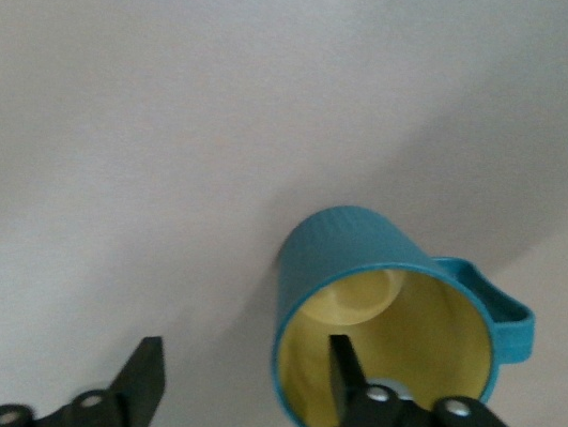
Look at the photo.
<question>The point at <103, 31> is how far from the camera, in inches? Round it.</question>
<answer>It's roughly 8in from the lens.</answer>
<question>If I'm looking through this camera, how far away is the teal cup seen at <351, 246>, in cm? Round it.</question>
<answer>Approximately 17cm.</answer>
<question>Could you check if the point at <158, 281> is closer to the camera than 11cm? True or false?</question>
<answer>False.</answer>
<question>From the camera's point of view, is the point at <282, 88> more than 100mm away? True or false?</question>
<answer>True.</answer>
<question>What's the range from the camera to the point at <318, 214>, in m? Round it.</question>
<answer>Looks like 0.22m.</answer>
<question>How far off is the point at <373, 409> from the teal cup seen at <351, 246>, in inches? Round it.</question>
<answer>Straight line: 3in.</answer>
